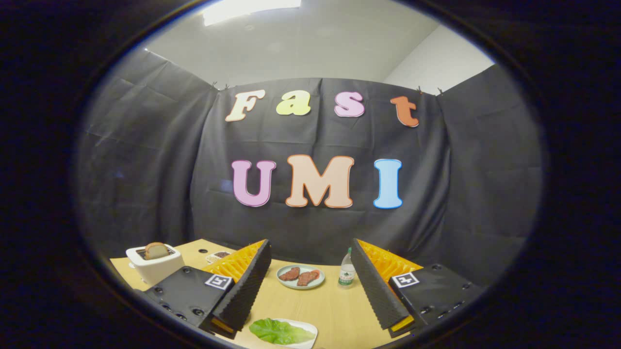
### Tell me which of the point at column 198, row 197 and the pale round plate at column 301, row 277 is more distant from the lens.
the point at column 198, row 197

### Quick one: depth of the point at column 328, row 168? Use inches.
~33.0 in

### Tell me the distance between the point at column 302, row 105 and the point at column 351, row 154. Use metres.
~0.485 m

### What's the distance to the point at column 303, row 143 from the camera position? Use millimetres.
~874 mm

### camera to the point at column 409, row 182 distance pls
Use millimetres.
~780 mm

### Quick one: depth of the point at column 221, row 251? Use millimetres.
~663 mm

